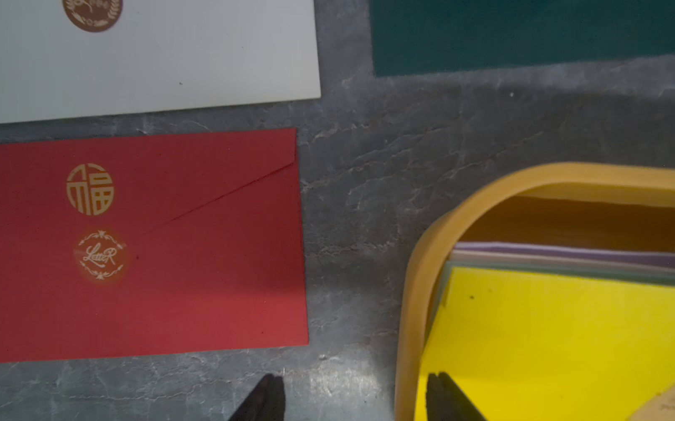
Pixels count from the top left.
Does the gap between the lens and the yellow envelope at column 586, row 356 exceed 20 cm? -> no
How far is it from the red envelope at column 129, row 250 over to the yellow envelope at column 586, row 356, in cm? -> Looks like 21.6 cm.
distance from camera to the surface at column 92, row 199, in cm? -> 15.7 cm.
